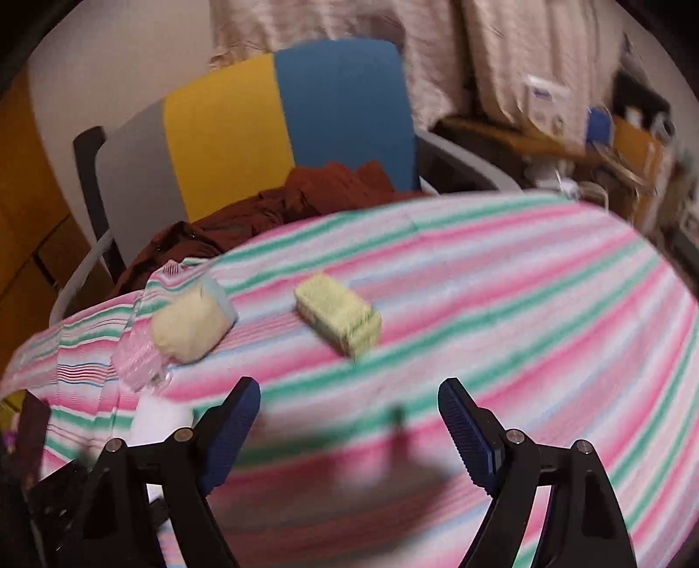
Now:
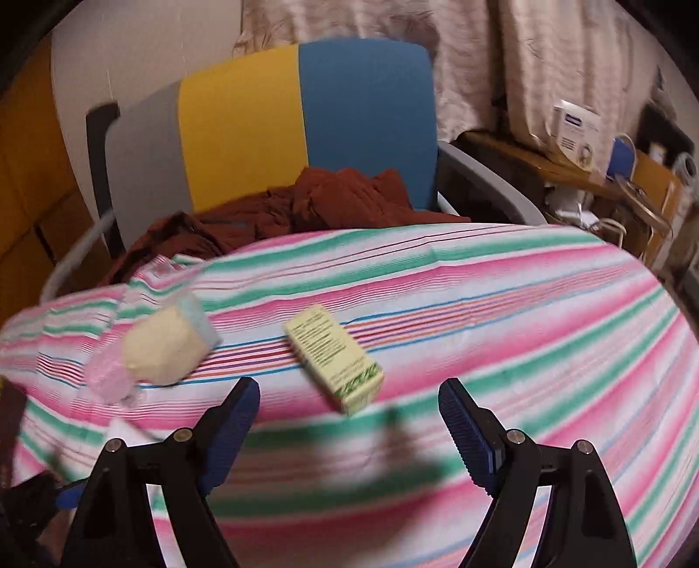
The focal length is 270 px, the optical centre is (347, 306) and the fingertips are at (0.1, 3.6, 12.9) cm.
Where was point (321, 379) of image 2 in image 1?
[328, 330]
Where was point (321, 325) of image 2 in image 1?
[326, 287]
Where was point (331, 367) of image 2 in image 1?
[337, 316]
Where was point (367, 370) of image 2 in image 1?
[368, 315]
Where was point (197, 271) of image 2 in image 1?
[205, 268]
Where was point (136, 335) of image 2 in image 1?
[164, 315]
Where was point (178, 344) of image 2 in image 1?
[203, 319]
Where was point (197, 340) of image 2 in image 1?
[220, 314]
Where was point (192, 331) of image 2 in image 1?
[215, 306]
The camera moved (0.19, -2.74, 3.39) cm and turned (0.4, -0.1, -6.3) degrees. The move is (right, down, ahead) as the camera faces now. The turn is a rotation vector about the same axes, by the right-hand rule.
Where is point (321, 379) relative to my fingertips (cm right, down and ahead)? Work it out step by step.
Same point in image 1: (328, 330)
Lens distortion: small
Without the rotation = (328, 330) rotated by (-0.4, 0.1, 6.3) degrees = (326, 330)
Parallax in y = 330 - 379 = -49 px
Pixels from centre = 330 - 306 = 24 px
Depth = (focal length * move down - pixels from centre * move ahead) / parallax = (270 * (-2.74) - 24 * 3.39) / (-49) = (-739.8 - 81.36) / (-49) = -821.16 / (-49) = 16.8 cm
Right of the camera ≈ -1.7 cm
Down from the camera ≈ 4.7 cm
From the fingertips = (right, down, depth) - fingertips = (-1.7, 4.7, 16.8) - (0.1, 3.6, 12.9) = (-1.8, 1.1, 3.9) cm
Would the fingertips close on that exact spot? no
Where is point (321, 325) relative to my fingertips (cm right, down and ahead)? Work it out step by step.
Same point in image 1: (326, 287)
Lens distortion: small
Without the rotation = (326, 287) rotated by (-0.4, 0.1, 6.3) degrees = (329, 287)
Parallax in y = 287 - 325 = -38 px
Pixels from centre = 287 - 306 = -19 px
Depth = (focal length * move down - pixels from centre * move ahead) / parallax = (270 * (-2.74) - (-19) * 3.39) / (-38) = (-739.8 - (-64.41)) / (-38) = -675.39 / (-38) = 17.8 cm
Right of the camera = (x - centre x) * depth / focal length = (321 - 347) * 17.8 / 270 = -1.7 cm
Down from the camera = (y - centre y) * depth / focal length = (325 - 306) * 17.8 / 270 = 1.3 cm
From the fingertips = (right, down, depth) - fingertips = (-1.7, 1.3, 17.8) - (0.1, 3.6, 12.9) = (-1.8, -2.3, 4.9) cm
Would the fingertips close on that exact spot? no
